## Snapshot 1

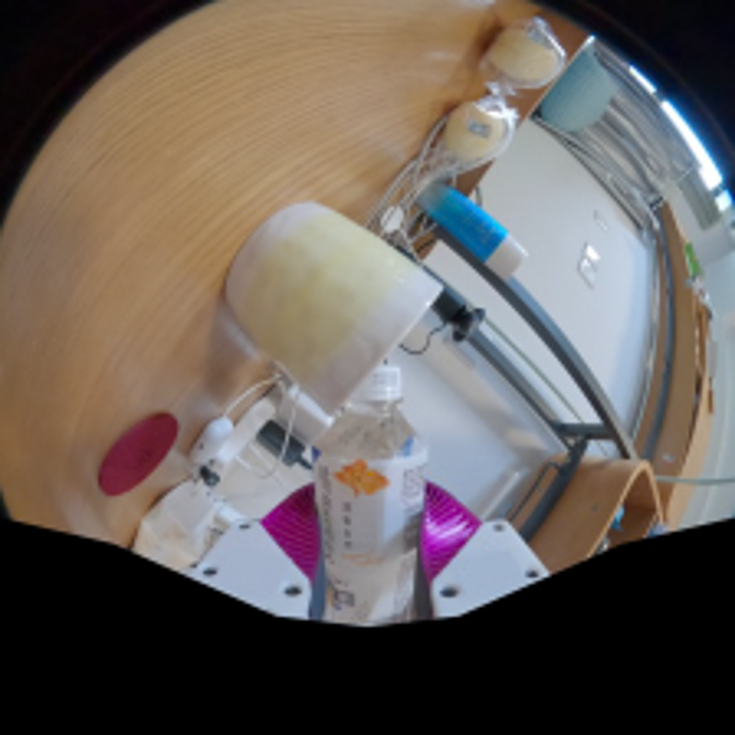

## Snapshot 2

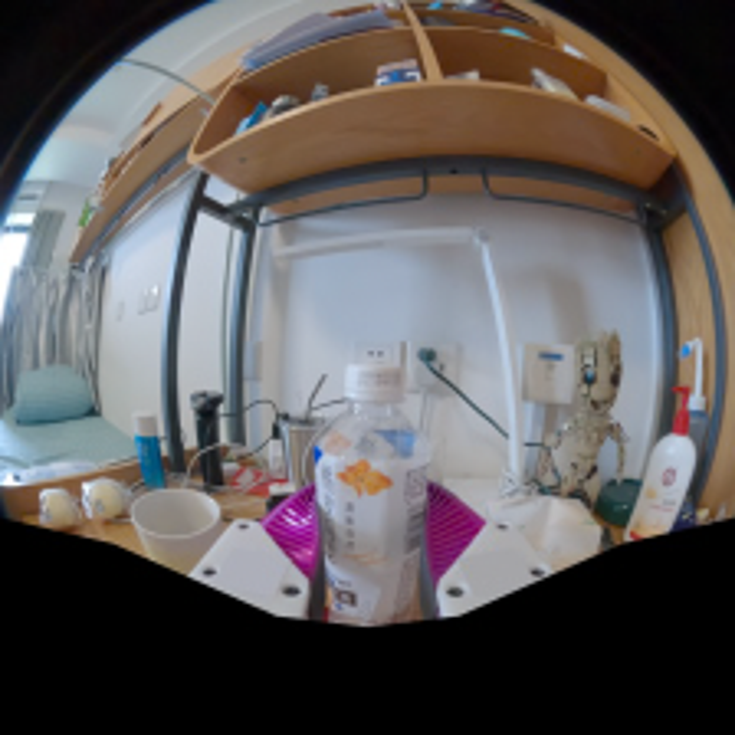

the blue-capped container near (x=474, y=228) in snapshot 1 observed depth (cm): 24.8
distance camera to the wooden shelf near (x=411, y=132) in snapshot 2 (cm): 27.3
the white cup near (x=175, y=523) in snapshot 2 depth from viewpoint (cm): 19.8
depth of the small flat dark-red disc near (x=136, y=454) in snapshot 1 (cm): 13.5
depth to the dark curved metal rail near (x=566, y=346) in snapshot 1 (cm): 33.2
